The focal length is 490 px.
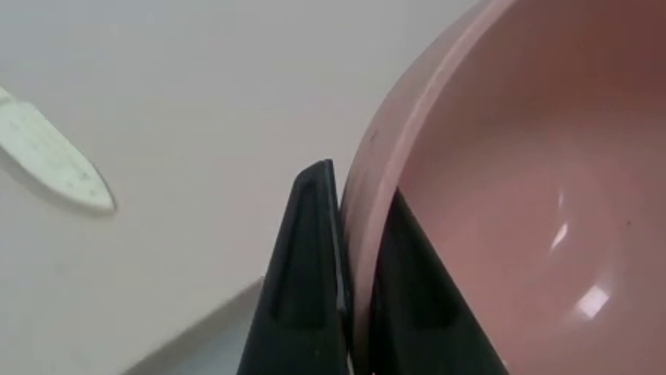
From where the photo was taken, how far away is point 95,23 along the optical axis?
35.5 centimetres

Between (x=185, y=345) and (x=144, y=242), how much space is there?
5.1 cm

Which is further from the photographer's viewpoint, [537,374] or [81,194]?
[81,194]

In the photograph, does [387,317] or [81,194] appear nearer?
[387,317]

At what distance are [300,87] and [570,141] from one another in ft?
0.64

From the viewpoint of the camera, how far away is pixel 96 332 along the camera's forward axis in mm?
172

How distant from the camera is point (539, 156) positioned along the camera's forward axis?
0.15 meters

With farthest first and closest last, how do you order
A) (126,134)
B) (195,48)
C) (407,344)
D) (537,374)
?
(195,48) > (126,134) > (537,374) > (407,344)

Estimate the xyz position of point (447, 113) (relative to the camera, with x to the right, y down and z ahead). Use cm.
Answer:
(2.9, -1.9, 12.7)

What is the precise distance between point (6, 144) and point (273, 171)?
0.13 m

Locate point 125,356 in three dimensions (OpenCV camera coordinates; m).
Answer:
(-0.073, 0.059, 0.166)

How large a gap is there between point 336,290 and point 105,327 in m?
0.13

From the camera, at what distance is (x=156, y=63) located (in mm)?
321

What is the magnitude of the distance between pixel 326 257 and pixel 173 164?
0.18 metres

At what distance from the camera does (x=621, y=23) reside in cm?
12.3

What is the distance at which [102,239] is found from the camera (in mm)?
205

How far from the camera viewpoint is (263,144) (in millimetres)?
266

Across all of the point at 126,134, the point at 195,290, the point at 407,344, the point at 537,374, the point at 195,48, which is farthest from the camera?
the point at 195,48

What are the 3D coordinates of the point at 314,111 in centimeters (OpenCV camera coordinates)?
(-1.2, -4.6, 29.6)

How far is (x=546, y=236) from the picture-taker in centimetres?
15.2

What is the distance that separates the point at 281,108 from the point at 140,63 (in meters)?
0.10

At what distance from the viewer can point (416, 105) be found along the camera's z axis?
8.4cm
